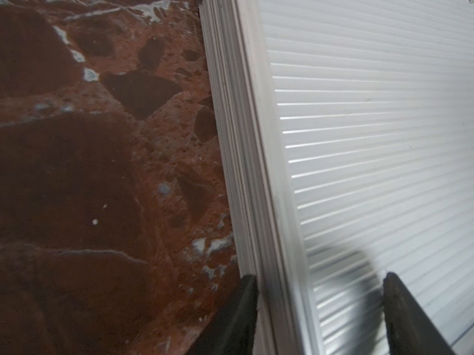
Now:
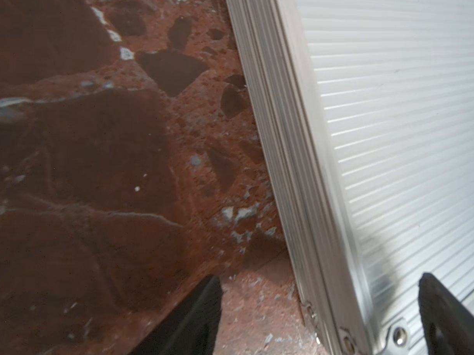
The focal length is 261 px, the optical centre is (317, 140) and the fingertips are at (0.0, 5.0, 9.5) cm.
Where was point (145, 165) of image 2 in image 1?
[105, 195]
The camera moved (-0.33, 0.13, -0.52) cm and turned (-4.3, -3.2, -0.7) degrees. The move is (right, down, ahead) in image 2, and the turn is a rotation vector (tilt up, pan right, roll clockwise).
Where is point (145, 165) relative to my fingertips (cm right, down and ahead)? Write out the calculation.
In image 1: (105, 195)
Lens distortion: small
Corrected for the turn = (105, 195) rotated by (4.3, 3.2, 0.7) degrees = (130, 171)
Disparity in x = 130 - 145 = -15 px
Pixels from centre = 130 - 317 = -187 px
Depth = (focal length * move right - pixels from centre * move ahead) / disparity = (261 * (-0.33) - (-187) * (-0.52)) / (-15) = (-86.13 - 97.24) / (-15) = -183.37 / (-15) = 12.2 cm
Right of the camera = (x - centre x) * depth / focal length = (145 - 317) * 12.2 / 261 = -8.0 cm
Down from the camera = (y - centre y) * depth / focal length = (165 - 140) * 12.2 / 261 = 1.2 cm
From the fingertips = (right, down, depth) - fingertips = (-8.0, 1.2, 12.2) - (0.0, 5.0, 9.5) = (-8.0, -3.8, 2.7) cm
Between the fingers? no
